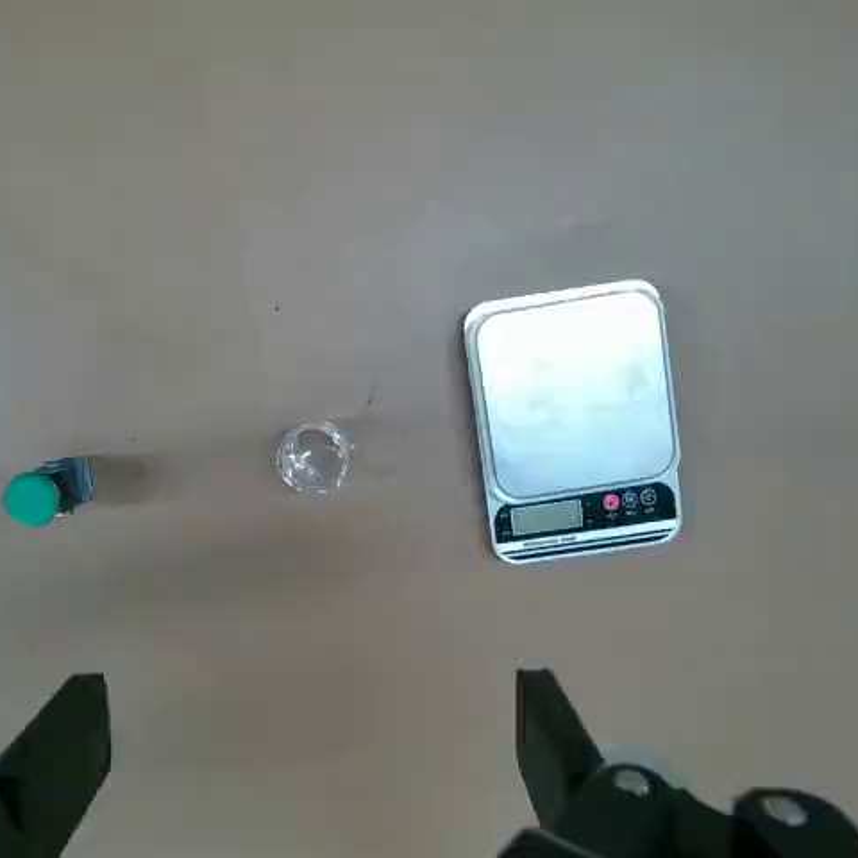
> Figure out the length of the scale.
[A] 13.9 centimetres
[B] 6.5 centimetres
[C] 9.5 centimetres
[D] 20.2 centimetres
[D] 20.2 centimetres
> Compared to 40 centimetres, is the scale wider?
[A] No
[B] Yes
[A] No
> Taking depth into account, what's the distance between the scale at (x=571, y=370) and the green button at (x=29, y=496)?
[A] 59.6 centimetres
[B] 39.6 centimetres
[B] 39.6 centimetres
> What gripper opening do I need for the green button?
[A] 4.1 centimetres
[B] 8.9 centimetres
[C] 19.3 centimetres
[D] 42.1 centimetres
[A] 4.1 centimetres
